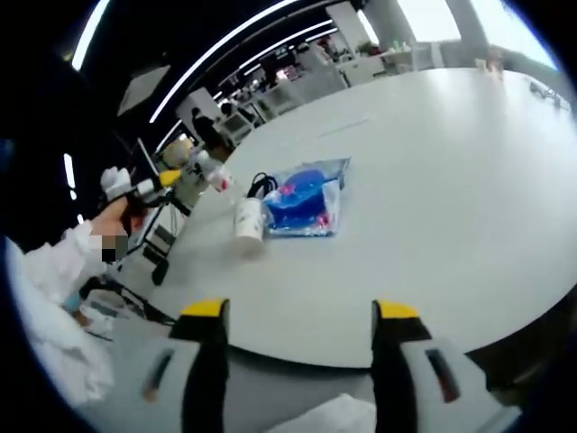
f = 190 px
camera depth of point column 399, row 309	8 centimeters.
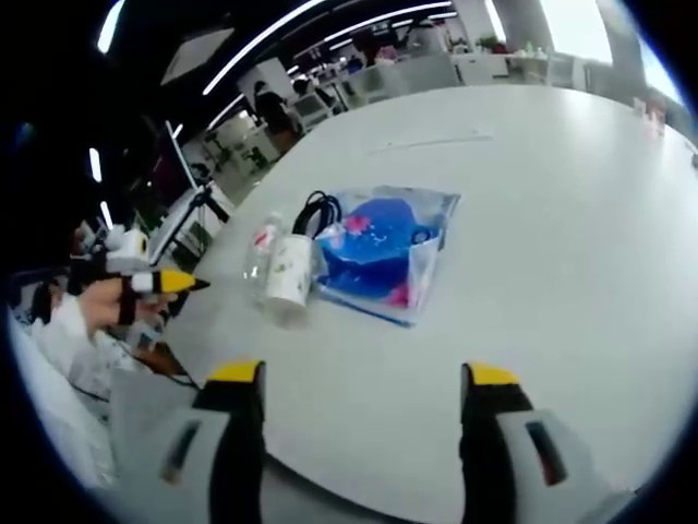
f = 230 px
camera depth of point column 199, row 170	426 centimeters.
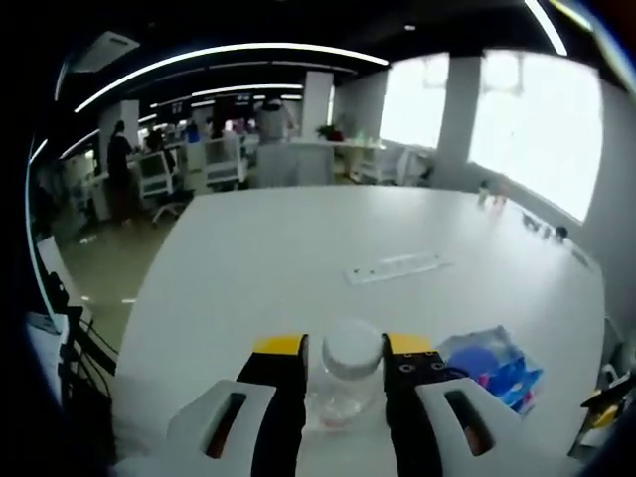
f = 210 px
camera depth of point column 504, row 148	173 centimeters.
